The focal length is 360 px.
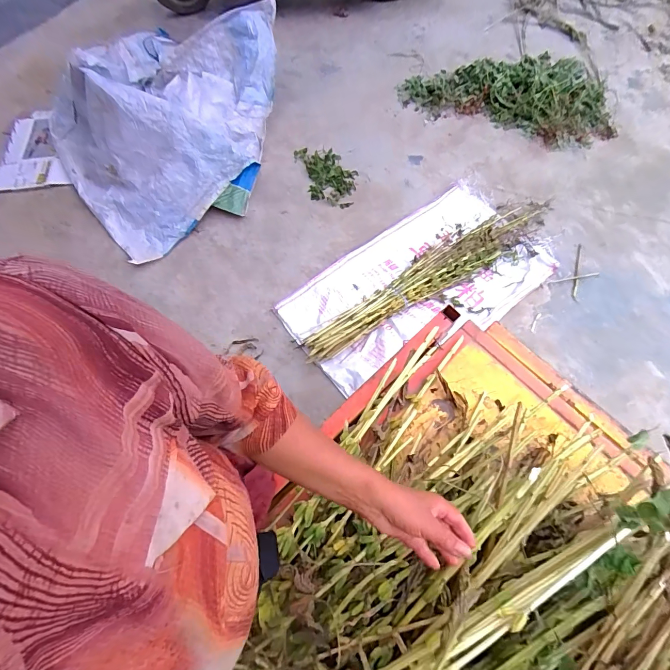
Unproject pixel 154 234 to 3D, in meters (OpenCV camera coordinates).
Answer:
(-0.830, -0.464, 1.676)

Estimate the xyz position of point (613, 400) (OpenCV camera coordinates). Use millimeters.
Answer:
(985, 231, 1289)

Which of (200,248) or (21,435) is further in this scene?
(200,248)

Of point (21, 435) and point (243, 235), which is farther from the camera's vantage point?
point (243, 235)

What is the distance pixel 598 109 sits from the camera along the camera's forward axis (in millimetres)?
1805

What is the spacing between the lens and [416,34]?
2.195m

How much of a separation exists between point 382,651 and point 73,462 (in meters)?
0.508

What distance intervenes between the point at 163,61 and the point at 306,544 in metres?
2.535

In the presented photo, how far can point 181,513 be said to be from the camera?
0.231 metres

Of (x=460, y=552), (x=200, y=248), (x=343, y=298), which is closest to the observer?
(x=460, y=552)

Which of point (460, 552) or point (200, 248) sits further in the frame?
point (200, 248)

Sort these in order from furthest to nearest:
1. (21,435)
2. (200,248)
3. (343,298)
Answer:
(200,248)
(343,298)
(21,435)

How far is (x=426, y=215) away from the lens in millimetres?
1596

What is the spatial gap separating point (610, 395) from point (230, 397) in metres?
1.450

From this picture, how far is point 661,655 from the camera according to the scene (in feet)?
1.167

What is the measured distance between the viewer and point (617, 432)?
2.435 feet

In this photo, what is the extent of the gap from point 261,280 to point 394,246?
587mm

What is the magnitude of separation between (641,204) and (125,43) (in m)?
2.836

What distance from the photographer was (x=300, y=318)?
1463mm

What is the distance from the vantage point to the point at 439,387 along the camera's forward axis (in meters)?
0.769

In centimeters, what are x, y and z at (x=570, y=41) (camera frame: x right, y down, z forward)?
(132.8, -165.7, 205.4)

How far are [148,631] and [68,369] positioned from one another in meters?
0.161

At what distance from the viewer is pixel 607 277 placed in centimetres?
145.1
